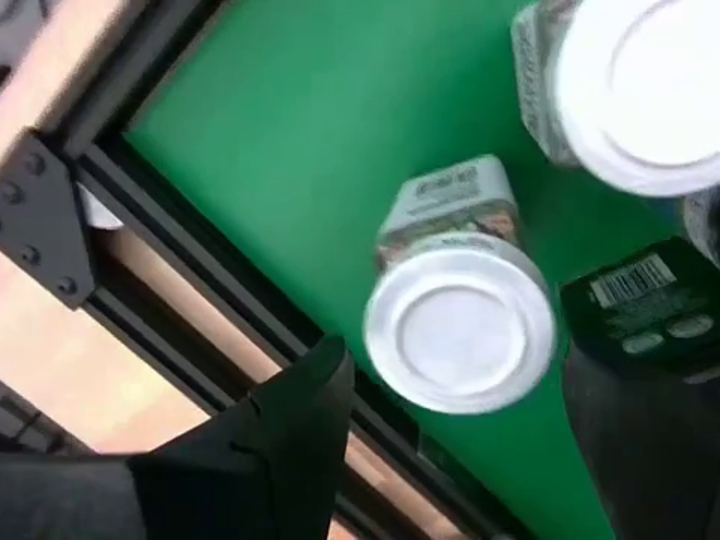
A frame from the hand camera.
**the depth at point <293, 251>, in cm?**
Around 24.7 centimetres.

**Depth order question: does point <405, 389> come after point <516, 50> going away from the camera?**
no

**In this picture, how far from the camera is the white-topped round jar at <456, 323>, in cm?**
Depth: 12.6 centimetres.

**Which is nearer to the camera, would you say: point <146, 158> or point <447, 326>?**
Going with point <447, 326>.

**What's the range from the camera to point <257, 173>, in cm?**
It's roughly 23.3 centimetres from the lens.

